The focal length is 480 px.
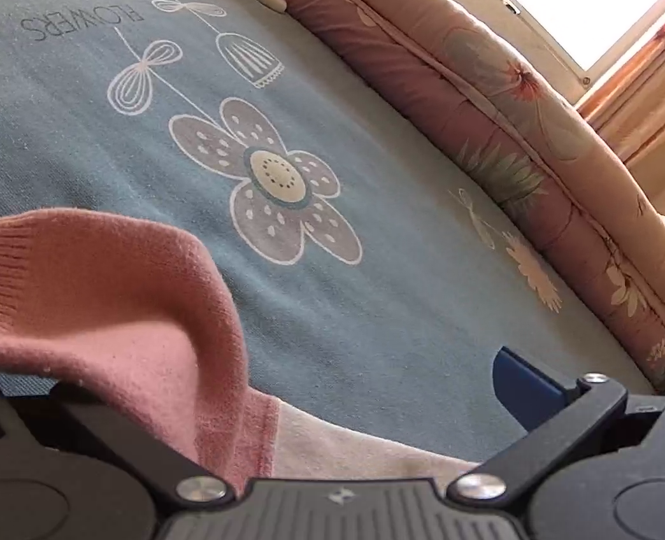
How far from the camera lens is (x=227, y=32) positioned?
469mm

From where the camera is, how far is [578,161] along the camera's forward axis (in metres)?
0.73

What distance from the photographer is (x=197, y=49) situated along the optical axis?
0.40 metres

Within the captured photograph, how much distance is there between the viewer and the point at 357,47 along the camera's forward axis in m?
0.71

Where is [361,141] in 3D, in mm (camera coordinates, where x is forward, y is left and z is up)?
(528, -33, 146)

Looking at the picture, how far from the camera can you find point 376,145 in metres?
0.55

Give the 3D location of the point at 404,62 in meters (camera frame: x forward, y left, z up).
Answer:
(0.716, -0.117, 0.338)

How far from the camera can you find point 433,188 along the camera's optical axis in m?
0.60

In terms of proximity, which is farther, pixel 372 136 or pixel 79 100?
pixel 372 136

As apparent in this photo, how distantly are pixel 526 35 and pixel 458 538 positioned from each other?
96.09 inches

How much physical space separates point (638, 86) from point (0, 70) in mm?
2440

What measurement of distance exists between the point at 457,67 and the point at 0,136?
0.69 meters

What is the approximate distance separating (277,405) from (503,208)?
0.69 m

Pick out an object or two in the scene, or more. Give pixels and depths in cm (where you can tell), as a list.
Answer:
- pink cuff (47,291)
- folded quilt (473,62): 70.1 cm

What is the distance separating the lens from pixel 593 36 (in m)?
1.96

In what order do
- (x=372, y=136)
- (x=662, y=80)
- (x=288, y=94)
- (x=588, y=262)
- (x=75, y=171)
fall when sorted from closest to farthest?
(x=75, y=171), (x=288, y=94), (x=372, y=136), (x=588, y=262), (x=662, y=80)

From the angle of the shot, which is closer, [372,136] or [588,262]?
[372,136]

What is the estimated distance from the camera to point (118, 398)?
0.09 meters
